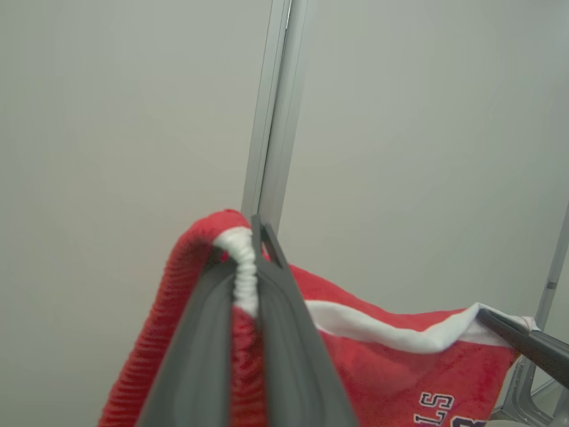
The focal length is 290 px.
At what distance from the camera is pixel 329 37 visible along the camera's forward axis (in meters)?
0.413

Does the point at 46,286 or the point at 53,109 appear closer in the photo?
the point at 53,109

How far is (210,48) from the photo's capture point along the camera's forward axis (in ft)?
1.126

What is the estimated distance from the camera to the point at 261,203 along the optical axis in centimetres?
42.1

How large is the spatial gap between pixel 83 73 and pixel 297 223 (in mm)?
337

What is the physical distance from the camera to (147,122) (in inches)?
12.72

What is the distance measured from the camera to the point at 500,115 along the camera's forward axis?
0.635 m

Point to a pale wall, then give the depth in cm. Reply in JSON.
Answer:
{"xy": [52, 149], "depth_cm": 28.1}

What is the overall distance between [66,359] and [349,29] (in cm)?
58.7

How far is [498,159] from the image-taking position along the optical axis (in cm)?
66.2

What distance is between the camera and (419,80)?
0.509 meters

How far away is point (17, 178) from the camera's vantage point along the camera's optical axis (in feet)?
0.887

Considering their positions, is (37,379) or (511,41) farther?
(511,41)

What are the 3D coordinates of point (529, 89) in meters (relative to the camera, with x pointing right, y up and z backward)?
(0.542, 0.275, -0.669)

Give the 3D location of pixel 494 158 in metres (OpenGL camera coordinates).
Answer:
(0.448, 0.117, -0.655)

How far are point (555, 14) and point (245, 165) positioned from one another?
2.709ft

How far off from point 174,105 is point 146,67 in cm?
5.0

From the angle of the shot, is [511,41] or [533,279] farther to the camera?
[533,279]
